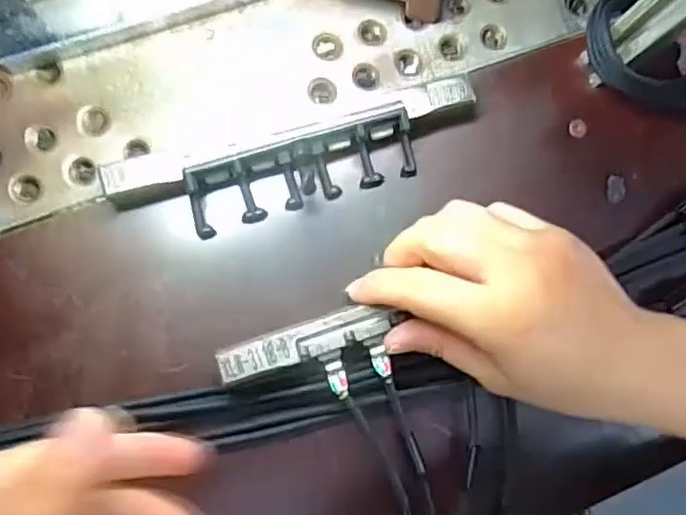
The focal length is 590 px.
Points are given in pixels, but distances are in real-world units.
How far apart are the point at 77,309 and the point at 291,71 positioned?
0.15m

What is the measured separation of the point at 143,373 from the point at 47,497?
0.09 m

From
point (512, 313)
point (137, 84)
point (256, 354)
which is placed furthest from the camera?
point (137, 84)

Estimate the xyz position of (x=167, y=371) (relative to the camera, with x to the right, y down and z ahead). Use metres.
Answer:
(-0.081, 0.053, 0.278)

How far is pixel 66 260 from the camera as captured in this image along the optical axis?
0.28 m

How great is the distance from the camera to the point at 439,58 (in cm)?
30.3

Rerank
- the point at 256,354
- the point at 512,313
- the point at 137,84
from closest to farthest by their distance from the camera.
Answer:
the point at 512,313, the point at 256,354, the point at 137,84

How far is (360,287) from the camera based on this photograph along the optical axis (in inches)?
10.66

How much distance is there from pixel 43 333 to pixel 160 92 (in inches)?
4.93

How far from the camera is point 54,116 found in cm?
28.7

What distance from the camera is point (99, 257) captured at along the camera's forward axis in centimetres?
28.1

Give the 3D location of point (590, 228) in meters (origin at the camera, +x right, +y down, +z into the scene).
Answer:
(0.128, -0.015, 0.297)

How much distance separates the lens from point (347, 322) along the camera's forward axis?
268 mm

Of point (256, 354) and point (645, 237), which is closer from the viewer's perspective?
point (256, 354)

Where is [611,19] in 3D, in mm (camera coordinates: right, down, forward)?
(131, -117, 279)

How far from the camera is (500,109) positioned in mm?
297

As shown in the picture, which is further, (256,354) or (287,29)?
(287,29)

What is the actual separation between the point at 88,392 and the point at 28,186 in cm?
10.0

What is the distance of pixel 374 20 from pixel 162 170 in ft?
0.43

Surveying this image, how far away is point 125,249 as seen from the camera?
0.923 ft

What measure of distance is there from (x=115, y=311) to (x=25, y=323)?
0.04 meters

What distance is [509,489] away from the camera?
28.3cm
